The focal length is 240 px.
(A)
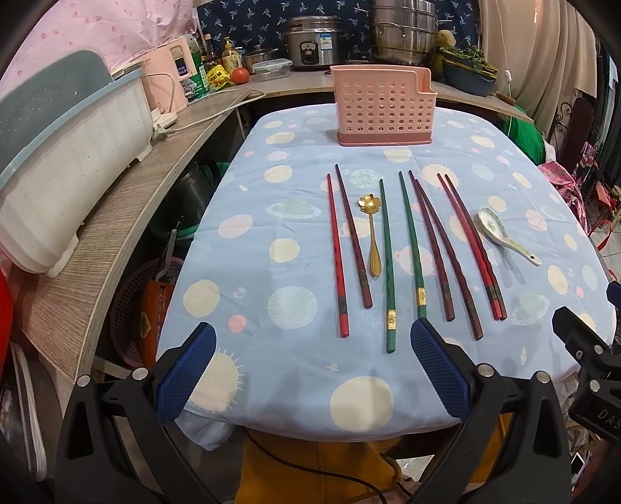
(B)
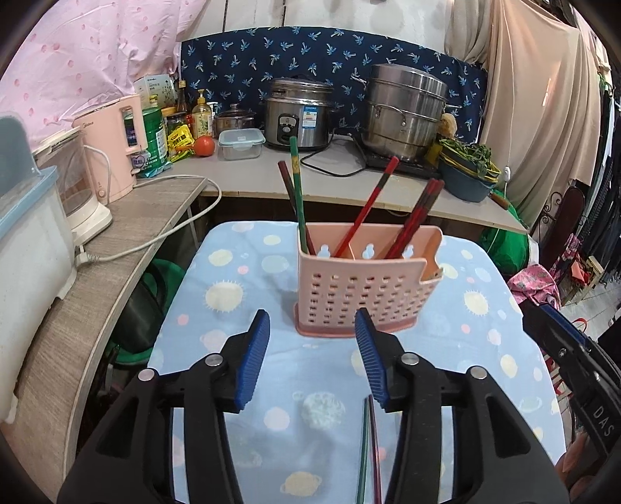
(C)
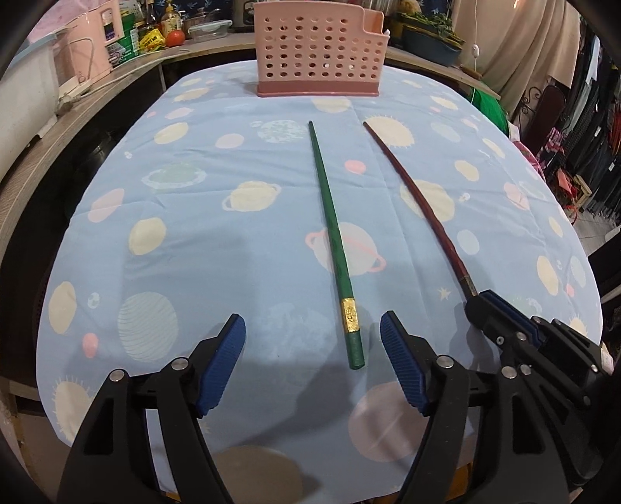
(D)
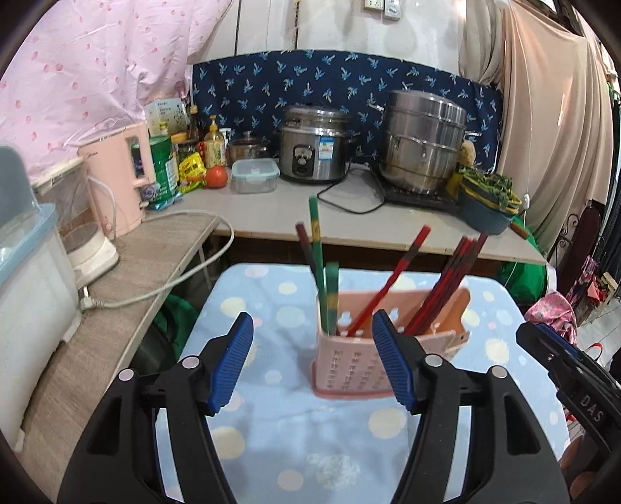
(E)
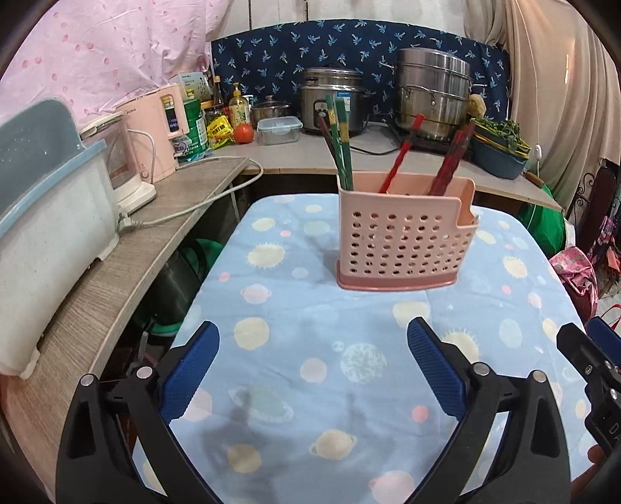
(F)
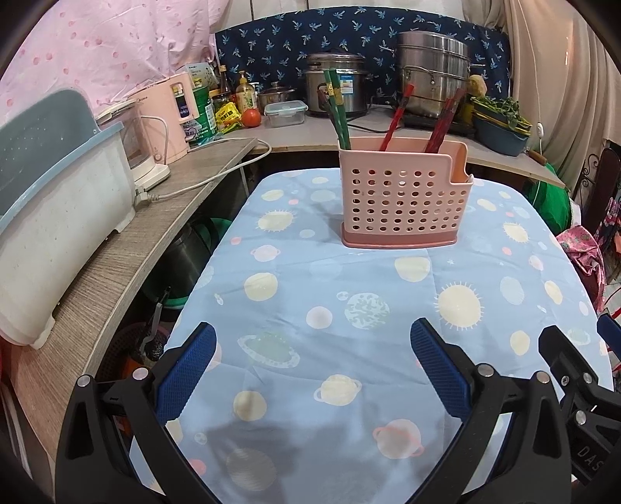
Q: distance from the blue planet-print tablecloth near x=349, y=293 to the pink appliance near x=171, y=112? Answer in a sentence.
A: The direct distance between the blue planet-print tablecloth near x=349, y=293 and the pink appliance near x=171, y=112 works out to 63.4 centimeters.
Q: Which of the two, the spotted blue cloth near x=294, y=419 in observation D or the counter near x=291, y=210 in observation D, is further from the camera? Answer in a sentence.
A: Of the two, the spotted blue cloth near x=294, y=419 in observation D and the counter near x=291, y=210 in observation D, the farther is the counter.
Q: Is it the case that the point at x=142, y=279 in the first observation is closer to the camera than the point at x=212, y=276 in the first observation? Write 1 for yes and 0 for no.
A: 0
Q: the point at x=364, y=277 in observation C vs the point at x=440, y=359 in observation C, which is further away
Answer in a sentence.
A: Measured from the camera, the farther of the point at x=364, y=277 in observation C and the point at x=440, y=359 in observation C is the point at x=364, y=277 in observation C.
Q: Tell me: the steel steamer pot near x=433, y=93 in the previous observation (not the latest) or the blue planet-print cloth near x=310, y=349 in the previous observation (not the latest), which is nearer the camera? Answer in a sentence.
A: Looking at the steel steamer pot near x=433, y=93 in the previous observation (not the latest) and the blue planet-print cloth near x=310, y=349 in the previous observation (not the latest), the camera sits closer to the blue planet-print cloth.
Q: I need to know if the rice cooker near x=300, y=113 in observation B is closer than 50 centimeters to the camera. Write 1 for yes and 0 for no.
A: 0
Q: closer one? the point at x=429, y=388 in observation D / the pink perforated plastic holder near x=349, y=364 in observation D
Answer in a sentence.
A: Comparing the point at x=429, y=388 in observation D and the pink perforated plastic holder near x=349, y=364 in observation D, the smaller distance from the camera belongs to the point at x=429, y=388 in observation D.
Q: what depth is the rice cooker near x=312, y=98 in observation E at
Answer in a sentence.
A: The rice cooker near x=312, y=98 in observation E appears at a camera distance of 70.2 centimeters.
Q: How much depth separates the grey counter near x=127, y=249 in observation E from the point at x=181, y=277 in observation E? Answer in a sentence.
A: The point at x=181, y=277 in observation E is farther from the camera than the grey counter near x=127, y=249 in observation E by 20.8 centimeters.
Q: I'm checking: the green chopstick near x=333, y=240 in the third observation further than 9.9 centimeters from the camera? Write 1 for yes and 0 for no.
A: 1
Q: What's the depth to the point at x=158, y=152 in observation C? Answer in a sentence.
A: Measured from the camera, the point at x=158, y=152 in observation C is 20.5 centimeters away.
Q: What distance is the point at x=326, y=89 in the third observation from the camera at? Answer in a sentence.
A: The z-distance from the camera to the point at x=326, y=89 in the third observation is 28.3 centimeters.
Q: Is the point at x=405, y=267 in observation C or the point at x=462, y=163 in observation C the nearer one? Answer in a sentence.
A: Between the point at x=405, y=267 in observation C and the point at x=462, y=163 in observation C, the one that comes first in depth is the point at x=405, y=267 in observation C.
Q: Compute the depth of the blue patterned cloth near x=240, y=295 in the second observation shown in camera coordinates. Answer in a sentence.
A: As far as I can tell, the blue patterned cloth near x=240, y=295 in the second observation shown is 36.2 centimeters from the camera.
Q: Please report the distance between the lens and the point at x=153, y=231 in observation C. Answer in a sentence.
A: Relative to the camera, the point at x=153, y=231 in observation C sits at a depth of 15.3 centimeters.
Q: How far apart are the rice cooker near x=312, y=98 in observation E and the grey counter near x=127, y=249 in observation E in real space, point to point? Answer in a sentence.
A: The rice cooker near x=312, y=98 in observation E and the grey counter near x=127, y=249 in observation E sit about 72.6 centimeters from each other.
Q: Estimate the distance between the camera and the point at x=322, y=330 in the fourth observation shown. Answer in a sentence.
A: The camera sees the point at x=322, y=330 in the fourth observation shown at a depth of 20.4 centimeters.
